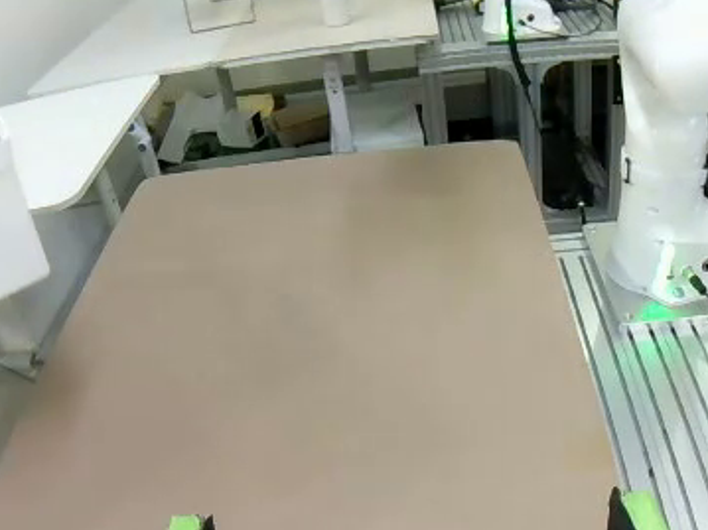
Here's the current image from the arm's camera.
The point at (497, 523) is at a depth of 54 centimetres.
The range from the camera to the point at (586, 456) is 58 centimetres.
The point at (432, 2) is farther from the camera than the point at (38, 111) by 60 centimetres.
